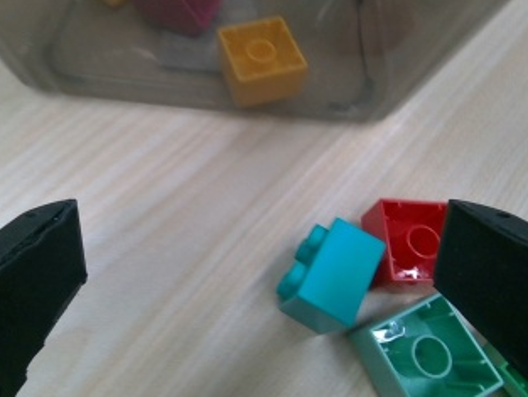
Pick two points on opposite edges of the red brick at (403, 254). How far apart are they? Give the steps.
Real size: about 3.3 cm
Endpoints: (403, 200), (403, 288)
Size in the image = 288 - 200 = 88 px
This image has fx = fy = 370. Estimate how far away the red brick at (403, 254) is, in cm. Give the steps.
Distance = focal length * real size / size in the image = 370 * 3.3 / 88 = 13.9 cm
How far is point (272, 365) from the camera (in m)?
0.135
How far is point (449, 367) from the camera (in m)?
0.118
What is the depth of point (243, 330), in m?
0.139
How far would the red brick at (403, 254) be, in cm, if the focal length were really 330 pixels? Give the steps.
Distance = focal length * real size / size in the image = 330 * 3.3 / 88 = 12.4 cm
